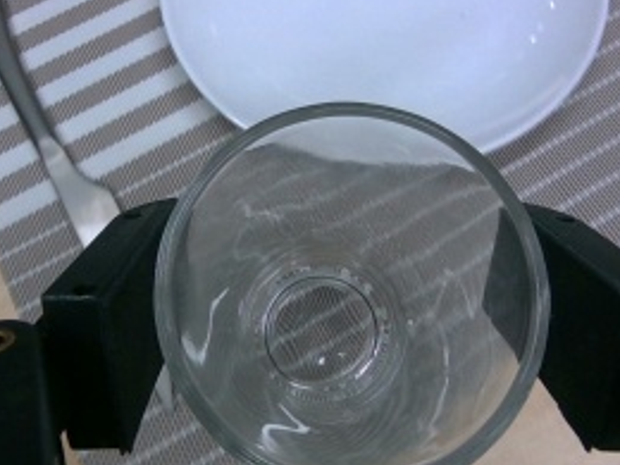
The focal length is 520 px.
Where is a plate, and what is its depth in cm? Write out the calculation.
Location: (439, 25)
Endpoints: (172, 42), (597, 42)
Apparent size = 597 - 172 = 425 px
Actual size ≈ 18.3 cm
Depth = focal length × actual size / apparent size = 520 × 18.3 / 425 = 22.4 cm
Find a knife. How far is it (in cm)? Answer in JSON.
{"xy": [87, 199], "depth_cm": 22.4}
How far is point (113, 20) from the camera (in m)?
0.25
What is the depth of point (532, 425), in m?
0.20
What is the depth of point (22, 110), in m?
0.24
